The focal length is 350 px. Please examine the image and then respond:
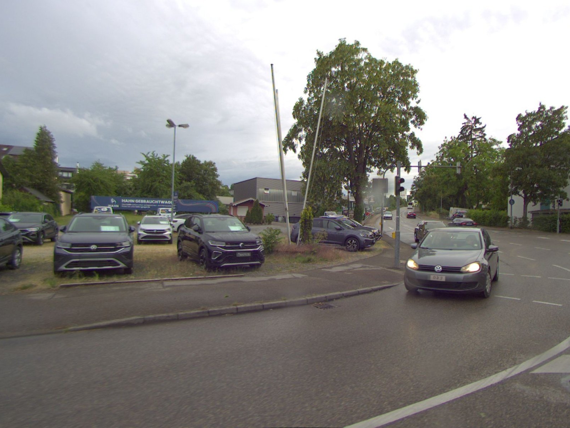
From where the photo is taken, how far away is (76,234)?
8776mm

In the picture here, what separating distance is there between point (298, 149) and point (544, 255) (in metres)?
18.1

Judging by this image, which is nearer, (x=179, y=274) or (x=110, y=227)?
(x=179, y=274)

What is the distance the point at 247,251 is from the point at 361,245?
832 cm

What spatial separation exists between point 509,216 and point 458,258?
4323 cm

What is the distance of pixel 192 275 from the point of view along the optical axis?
876cm

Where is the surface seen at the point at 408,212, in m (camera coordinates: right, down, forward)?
(26.43, -0.43, 73.58)

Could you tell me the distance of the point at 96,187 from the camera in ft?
191

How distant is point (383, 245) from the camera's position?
1694cm

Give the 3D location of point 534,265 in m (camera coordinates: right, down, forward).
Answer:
(8.27, 1.63, 11.21)

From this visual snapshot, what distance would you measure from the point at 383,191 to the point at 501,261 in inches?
597

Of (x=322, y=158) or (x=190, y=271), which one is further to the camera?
(x=322, y=158)

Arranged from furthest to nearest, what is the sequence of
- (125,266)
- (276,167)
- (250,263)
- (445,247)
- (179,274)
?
(276,167)
(250,263)
(125,266)
(179,274)
(445,247)

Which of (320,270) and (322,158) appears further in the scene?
(322,158)

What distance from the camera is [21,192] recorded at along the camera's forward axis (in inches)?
1617

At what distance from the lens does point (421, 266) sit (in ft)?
25.3

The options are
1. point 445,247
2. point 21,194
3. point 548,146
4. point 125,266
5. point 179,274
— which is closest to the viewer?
point 445,247

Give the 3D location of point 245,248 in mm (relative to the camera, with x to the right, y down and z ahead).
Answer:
(-1072, 893, 9686)

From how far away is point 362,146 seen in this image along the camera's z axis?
28038mm

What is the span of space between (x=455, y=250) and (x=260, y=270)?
499cm

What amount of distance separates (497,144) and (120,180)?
244 ft

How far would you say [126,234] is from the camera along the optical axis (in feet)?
31.4

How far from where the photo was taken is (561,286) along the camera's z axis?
778 cm
